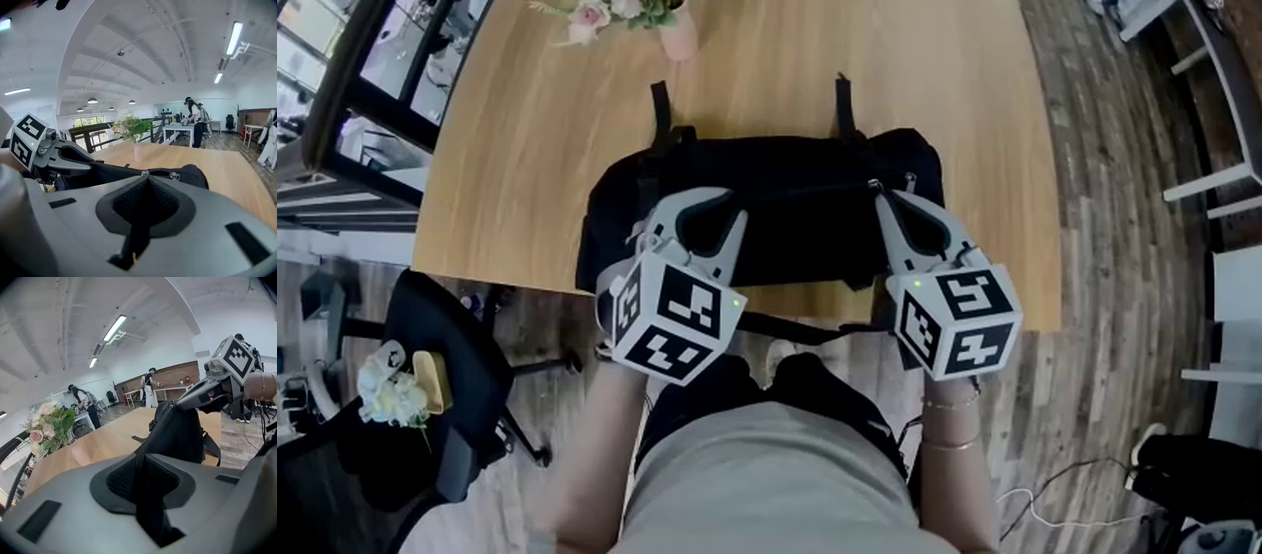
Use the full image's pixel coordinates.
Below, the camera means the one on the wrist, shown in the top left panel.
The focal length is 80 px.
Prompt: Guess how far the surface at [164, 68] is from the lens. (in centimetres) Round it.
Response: 318

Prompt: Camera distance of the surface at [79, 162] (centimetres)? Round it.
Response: 16

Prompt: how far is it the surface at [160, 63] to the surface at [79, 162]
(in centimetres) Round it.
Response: 458

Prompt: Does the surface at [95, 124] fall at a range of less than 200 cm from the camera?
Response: yes

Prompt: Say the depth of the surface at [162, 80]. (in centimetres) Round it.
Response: 446

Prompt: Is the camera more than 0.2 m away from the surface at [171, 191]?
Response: no

